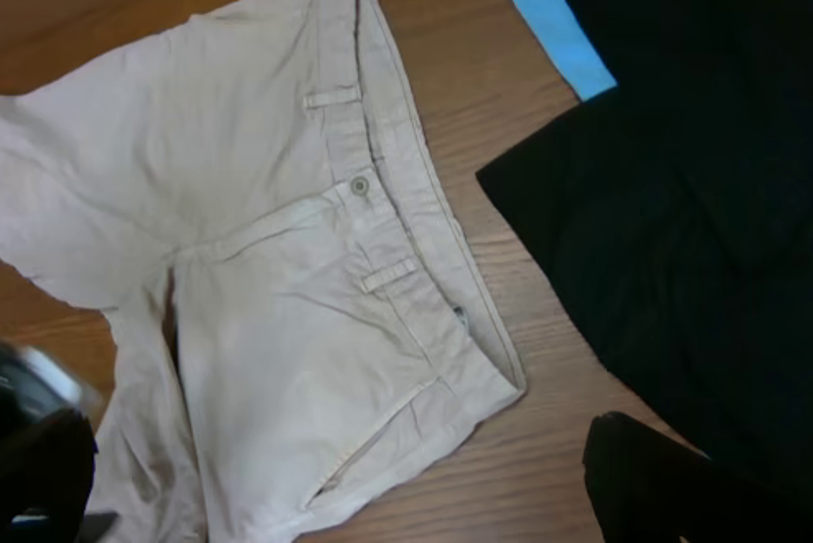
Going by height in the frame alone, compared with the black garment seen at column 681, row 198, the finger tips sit lower.
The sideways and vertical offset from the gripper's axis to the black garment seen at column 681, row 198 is 250 millimetres right and 60 millimetres down.
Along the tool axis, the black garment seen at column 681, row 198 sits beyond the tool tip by 297 millimetres.
